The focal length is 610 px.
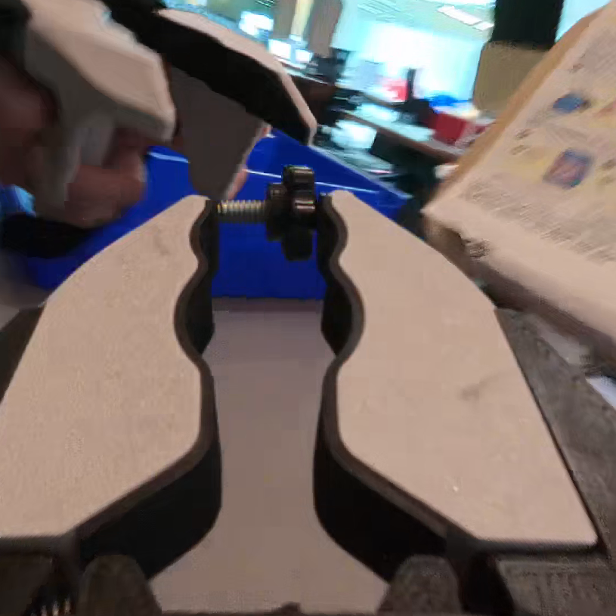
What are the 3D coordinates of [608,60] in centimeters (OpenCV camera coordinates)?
(20.2, -17.0, 41.2)

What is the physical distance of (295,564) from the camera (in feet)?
0.841

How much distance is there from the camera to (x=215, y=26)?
211 mm

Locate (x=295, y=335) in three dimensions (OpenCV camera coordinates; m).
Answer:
(-0.011, 0.017, 0.442)

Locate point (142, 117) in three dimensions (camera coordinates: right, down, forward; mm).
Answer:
(-41, -47, 143)

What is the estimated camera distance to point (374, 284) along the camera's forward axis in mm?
100

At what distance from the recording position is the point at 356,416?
0.079 meters

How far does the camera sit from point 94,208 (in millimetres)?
241

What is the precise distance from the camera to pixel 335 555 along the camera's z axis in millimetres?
268

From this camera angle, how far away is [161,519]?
0.072 metres

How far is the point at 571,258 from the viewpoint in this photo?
36.6 cm

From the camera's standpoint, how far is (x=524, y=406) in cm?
8.2
